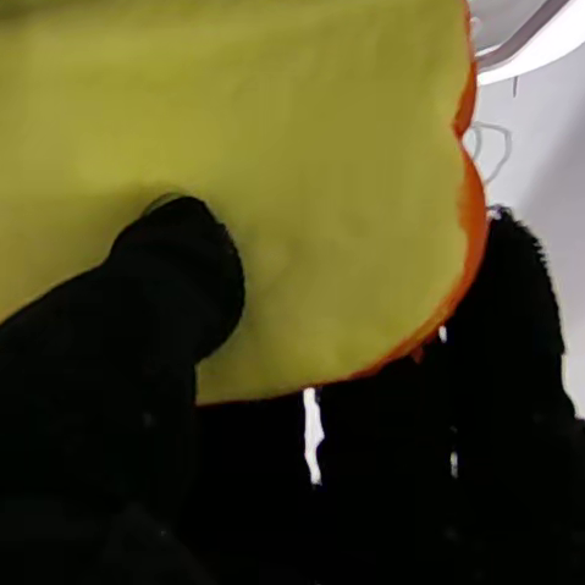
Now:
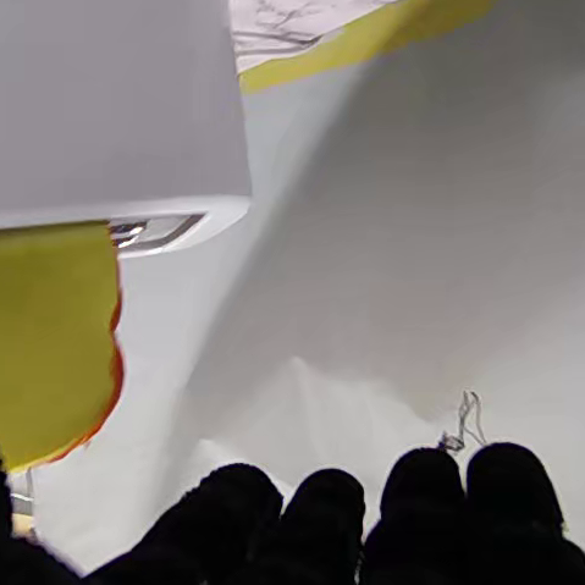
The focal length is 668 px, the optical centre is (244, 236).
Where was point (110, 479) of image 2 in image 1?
hidden
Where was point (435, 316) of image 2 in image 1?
out of view
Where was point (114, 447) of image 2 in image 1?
hidden
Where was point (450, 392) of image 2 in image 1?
out of view
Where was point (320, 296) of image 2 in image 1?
out of view
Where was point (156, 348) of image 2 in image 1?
hidden
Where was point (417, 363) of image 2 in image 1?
out of view
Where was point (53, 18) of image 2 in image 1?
out of view
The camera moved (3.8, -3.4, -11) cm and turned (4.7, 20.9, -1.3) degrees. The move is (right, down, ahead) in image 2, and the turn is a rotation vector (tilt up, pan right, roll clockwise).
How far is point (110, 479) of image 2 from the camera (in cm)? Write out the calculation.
Match in image 1: hidden, so can't triangulate
Estimated depth ~ 100.5 cm
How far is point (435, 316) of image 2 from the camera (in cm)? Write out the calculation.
Match in image 1: out of view, so can't triangulate
Estimated depth ~ 66.1 cm
